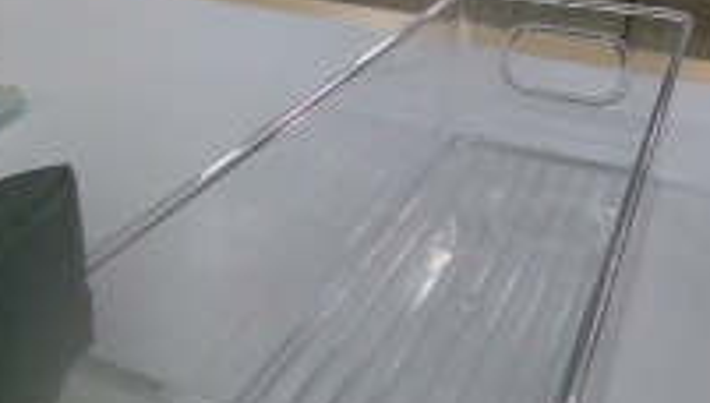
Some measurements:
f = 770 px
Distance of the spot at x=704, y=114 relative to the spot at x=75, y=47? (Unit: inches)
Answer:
Around 14.5 in
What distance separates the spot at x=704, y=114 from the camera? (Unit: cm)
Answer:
Around 38.1 cm
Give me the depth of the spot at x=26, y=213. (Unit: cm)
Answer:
Around 7.7 cm
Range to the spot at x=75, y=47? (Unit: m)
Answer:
Around 0.479 m
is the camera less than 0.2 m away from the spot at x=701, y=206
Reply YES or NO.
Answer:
NO
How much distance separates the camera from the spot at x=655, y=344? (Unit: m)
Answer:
Around 0.242 m
